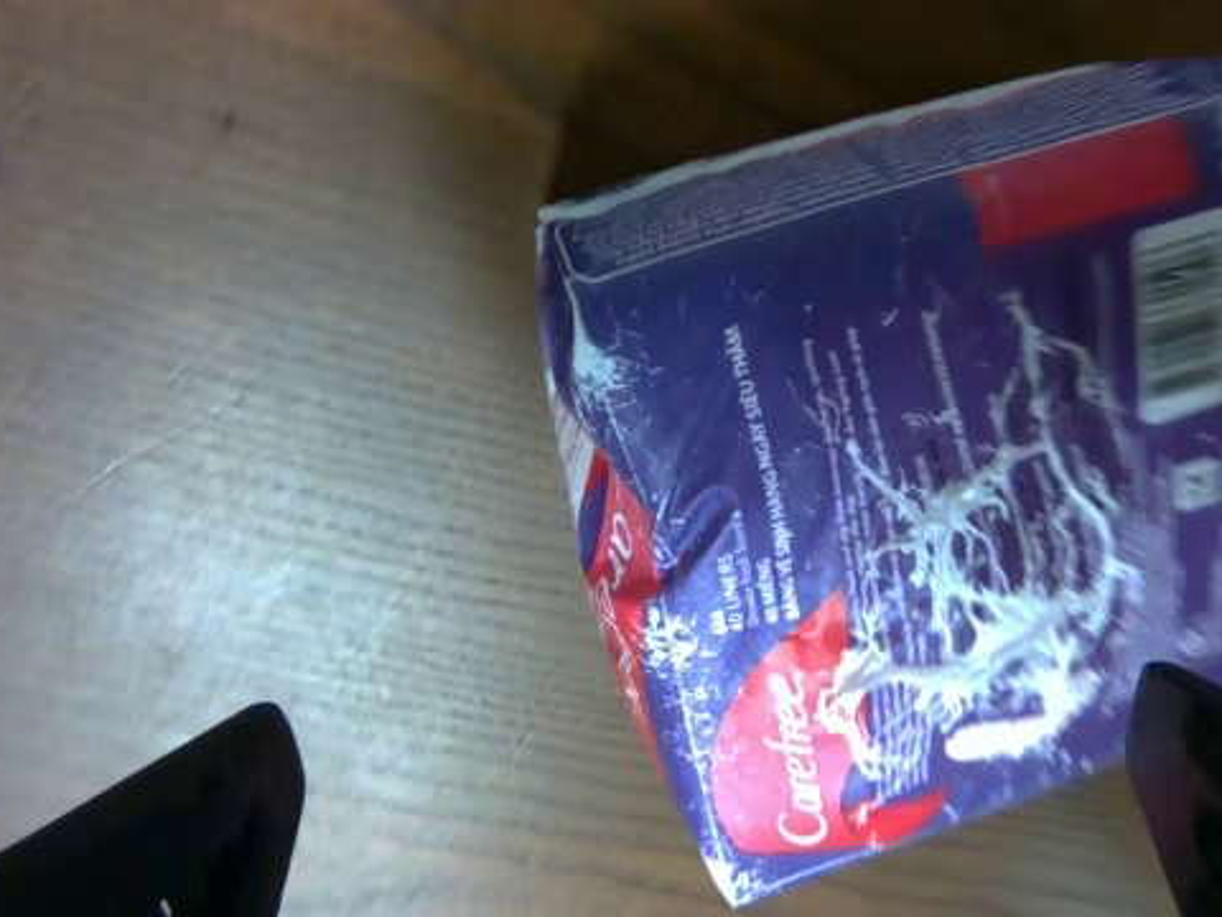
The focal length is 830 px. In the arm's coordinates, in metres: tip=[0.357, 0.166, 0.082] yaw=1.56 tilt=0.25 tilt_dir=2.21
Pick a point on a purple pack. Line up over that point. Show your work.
Purple pack: pixel (905, 322)
Going straight down, the gripper lands at: (640, 603)
Gap right in the picture ≈ 0.040 m
Gap up in the picture ≈ 0.044 m
Picture right, in the arm's axes = (cos(yaw), sin(yaw)) = (cos(1.56), sin(1.56)) = (0.011, 1.000)
Picture up, in the arm's axes = (-sin(yaw), cos(yaw)) = (-1.000, 0.011)
Move = gap right · picture right + gap up · picture up = 0.040 · (0.011, 1.000) + 0.044 · (-1.000, 0.011) = (-0.044, 0.040) m
New position = tip + move = (0.357, 0.166) + (-0.044, 0.040) = (0.313, 0.206) m
Length of the move = √((-0.044)² + 0.040²) = 0.059 m
Lined up to begin with (within 0.02 m)? 0.059 ≥ 0.02, so no
